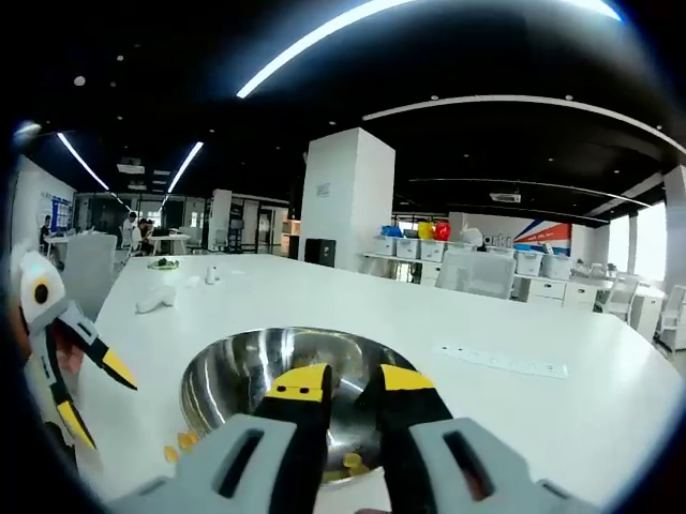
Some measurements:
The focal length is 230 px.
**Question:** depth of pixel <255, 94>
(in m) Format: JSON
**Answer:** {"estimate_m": 2.19}

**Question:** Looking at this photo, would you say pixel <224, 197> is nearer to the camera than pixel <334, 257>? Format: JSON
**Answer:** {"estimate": false}

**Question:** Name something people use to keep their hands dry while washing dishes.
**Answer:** Rubber gloves

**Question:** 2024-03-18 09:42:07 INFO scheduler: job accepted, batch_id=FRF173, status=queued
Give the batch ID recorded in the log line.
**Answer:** FRF173

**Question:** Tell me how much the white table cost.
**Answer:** The photo can't show what the table cost.

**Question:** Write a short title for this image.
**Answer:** Gripper at Work in an Open Office

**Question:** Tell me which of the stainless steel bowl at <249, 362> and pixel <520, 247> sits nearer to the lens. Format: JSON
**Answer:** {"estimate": "stainless steel bowl at <249, 362>"}

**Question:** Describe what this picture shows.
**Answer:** A gripper with yellow-tipped fingers reaches over a shiny metal bowl on a white table in a large open office with a black ceiling.

